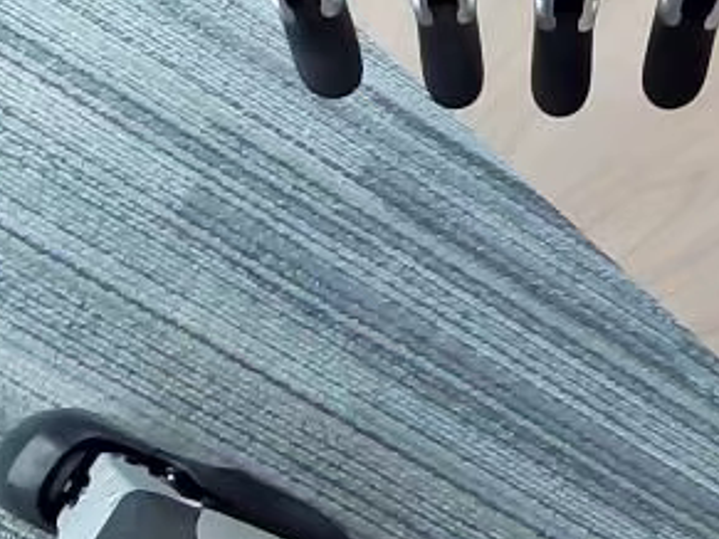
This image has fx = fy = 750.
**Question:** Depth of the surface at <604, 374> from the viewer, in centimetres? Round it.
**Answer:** About 48 cm.

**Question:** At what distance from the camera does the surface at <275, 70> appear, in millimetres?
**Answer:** It's about 515 mm away.

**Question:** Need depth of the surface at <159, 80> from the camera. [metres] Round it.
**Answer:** 0.51 m or so.

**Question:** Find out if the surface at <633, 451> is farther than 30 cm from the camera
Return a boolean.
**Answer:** True

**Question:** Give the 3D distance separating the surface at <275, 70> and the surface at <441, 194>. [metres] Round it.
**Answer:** Estimated: 0.13 m.

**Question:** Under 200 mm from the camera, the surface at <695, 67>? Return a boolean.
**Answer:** True

